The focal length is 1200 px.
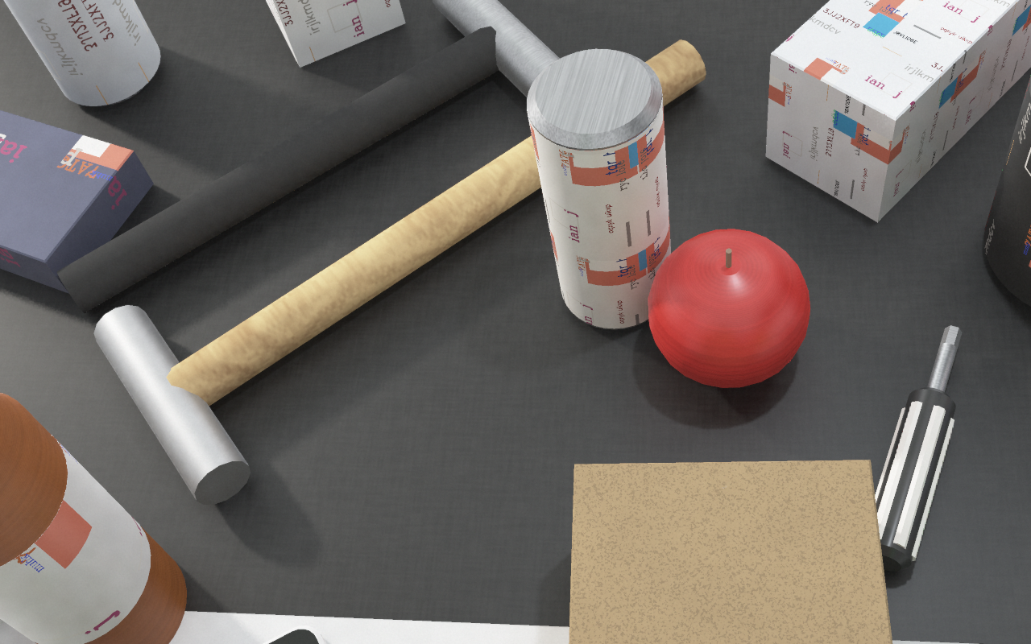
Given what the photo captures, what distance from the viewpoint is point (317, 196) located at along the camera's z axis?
0.633 metres

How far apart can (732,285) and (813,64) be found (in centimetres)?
12.0

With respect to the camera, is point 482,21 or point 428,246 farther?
point 482,21

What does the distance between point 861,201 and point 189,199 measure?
33.4cm

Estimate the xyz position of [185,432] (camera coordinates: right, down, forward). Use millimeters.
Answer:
(-146, 49, 531)

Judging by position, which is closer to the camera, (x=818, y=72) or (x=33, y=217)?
(x=818, y=72)

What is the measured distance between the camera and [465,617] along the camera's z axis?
49.4 cm

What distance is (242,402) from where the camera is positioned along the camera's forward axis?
1.863 feet

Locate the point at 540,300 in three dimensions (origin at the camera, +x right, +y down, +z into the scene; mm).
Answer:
(12, -10, 576)

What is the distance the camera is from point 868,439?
51.2 centimetres

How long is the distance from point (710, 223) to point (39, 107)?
1.311 feet

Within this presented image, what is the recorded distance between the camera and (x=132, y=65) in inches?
26.64

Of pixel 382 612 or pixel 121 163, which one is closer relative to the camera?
pixel 382 612

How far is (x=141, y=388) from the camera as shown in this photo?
550mm

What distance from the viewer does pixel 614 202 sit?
1.572 feet

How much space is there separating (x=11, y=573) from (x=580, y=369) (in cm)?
25.5

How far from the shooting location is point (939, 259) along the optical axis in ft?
1.827
